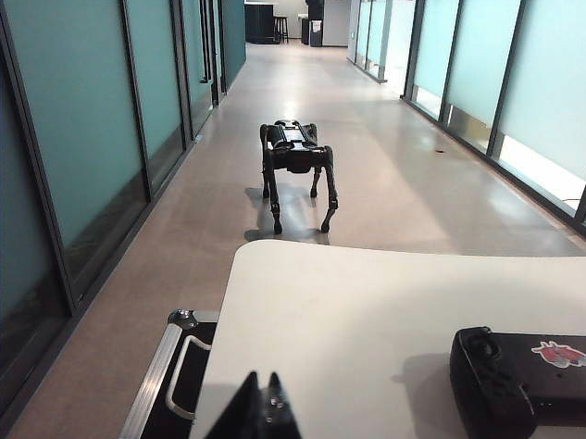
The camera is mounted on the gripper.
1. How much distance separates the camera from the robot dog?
Roughly 6.6 ft from the viewpoint.
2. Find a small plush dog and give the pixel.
No small plush dog in view, so I can't say.
